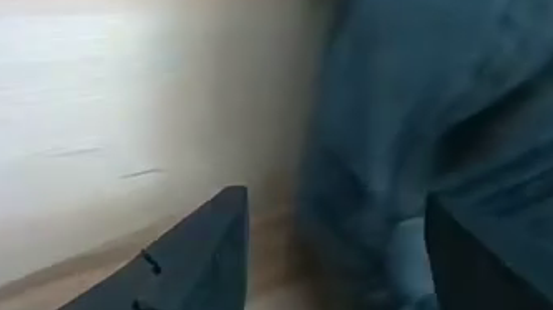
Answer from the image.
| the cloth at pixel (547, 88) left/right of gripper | right |
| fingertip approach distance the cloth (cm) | 4 |
